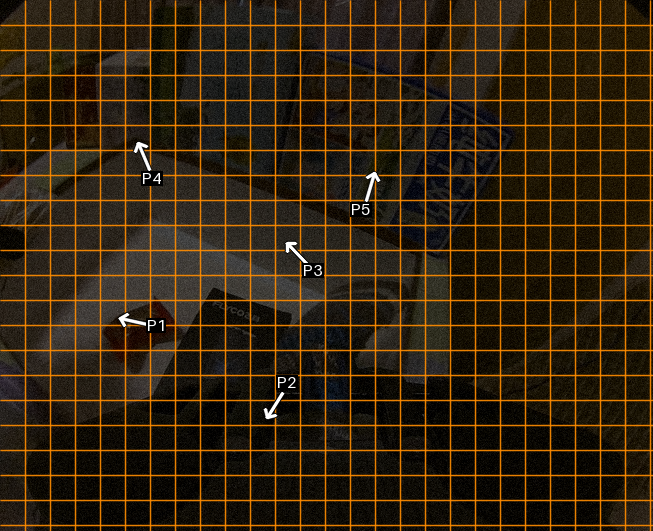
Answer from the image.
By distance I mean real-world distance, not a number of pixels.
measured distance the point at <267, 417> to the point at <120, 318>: 0.243 m
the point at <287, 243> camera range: 0.309 m
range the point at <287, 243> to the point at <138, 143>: 0.217 m
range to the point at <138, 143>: 0.279 m
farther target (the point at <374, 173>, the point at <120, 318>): the point at <374, 173>
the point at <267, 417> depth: 0.069 m
